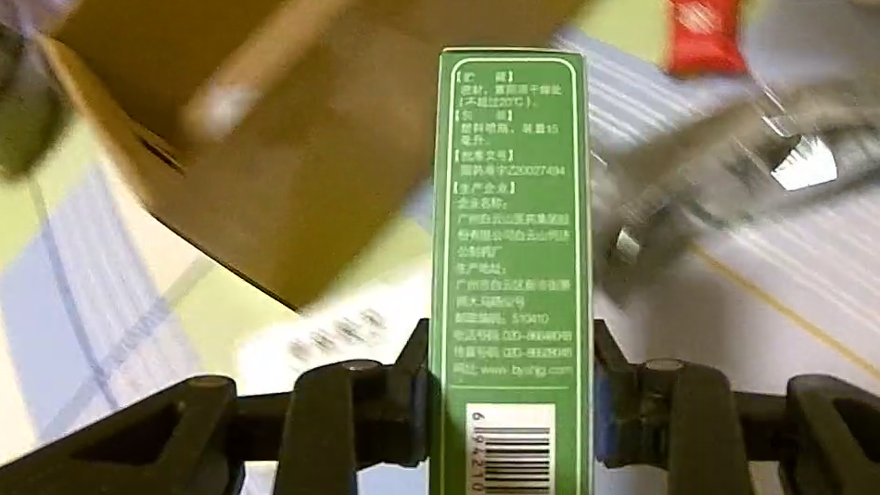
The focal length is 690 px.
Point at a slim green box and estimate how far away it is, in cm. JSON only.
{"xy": [511, 226], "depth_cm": 12.4}
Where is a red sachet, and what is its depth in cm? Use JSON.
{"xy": [701, 24], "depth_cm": 34.6}
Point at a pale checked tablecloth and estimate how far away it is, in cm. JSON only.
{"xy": [851, 282], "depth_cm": 27.3}
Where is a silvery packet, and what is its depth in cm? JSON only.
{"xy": [788, 155], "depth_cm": 26.5}
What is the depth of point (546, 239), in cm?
12.3
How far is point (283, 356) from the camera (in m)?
0.331
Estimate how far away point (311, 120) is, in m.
0.274
